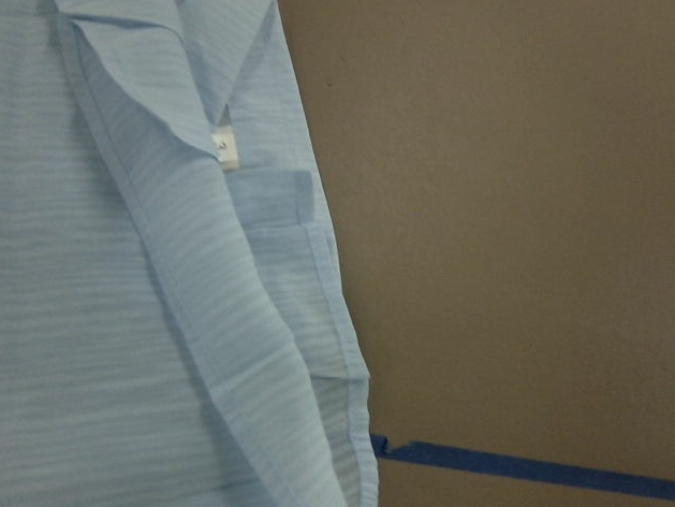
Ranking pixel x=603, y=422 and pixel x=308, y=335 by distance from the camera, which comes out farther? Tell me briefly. Pixel x=603, y=422, I'd say.
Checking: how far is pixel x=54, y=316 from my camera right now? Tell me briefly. Close to 8.0 inches.
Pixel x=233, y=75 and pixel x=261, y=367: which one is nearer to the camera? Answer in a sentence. That's pixel x=261, y=367.
